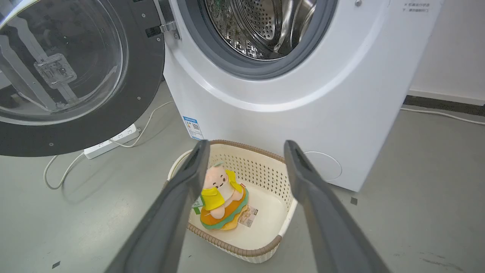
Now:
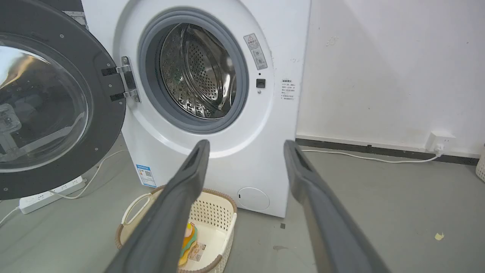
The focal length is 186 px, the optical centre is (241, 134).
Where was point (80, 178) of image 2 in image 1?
[134, 127]
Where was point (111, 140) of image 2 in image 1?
[154, 88]
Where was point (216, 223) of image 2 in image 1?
[269, 188]
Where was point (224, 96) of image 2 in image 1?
[282, 35]
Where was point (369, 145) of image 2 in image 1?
[484, 105]
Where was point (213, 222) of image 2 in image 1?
[266, 186]
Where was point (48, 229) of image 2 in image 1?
[109, 175]
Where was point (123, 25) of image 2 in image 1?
out of view
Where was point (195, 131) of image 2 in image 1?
[247, 75]
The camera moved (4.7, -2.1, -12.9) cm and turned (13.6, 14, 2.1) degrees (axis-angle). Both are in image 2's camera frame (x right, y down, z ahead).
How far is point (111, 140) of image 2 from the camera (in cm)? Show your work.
Same point in image 1: (154, 88)
Lens distortion: small
With the camera's turn undone = (154, 88) rotated by (-13.6, -14, -2.1) degrees = (93, 134)
Parallax in x = 93 - 111 = -18 px
Pixels from centre = 93 - 241 = -148 px
Depth = (focal length * move right - pixels from centre * move ahead) / parallax = (186 * 4.7 - (-148) * (-12.9)) / (-18) = (874.2 - 1909.2) / (-18) = -1035 / (-18) = 57.5 cm
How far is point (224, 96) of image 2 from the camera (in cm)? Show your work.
Same point in image 1: (282, 35)
Lens distortion: small
With the camera's turn undone = (282, 35) rotated by (-13.6, -14, -2.1) degrees = (232, 87)
Parallax in y = 87 - 96 = -9 px, too small to triangulate
Depth ~ 91.0 cm
